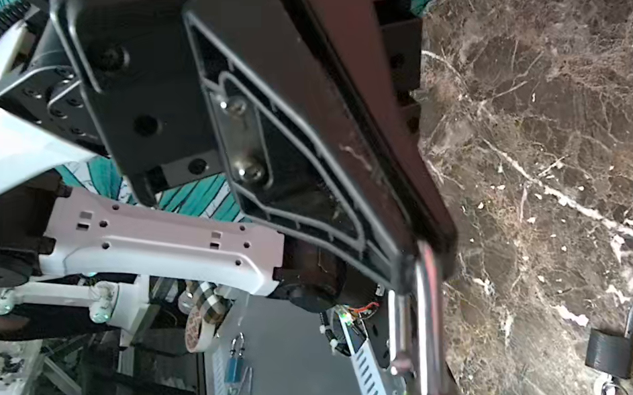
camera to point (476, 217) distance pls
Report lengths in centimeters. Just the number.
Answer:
46.6
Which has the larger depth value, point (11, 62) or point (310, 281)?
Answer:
point (310, 281)
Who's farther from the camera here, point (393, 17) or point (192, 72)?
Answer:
point (393, 17)
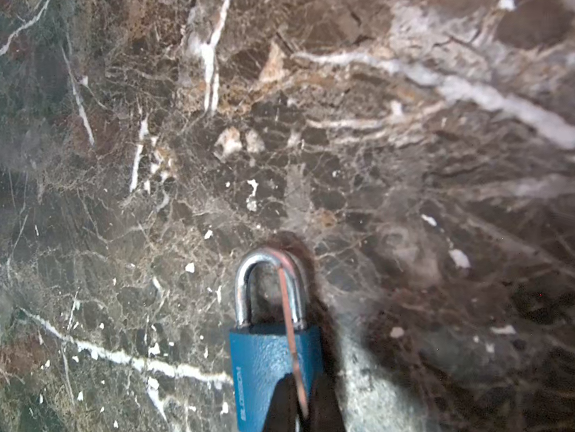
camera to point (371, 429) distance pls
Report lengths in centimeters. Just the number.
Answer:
11.1
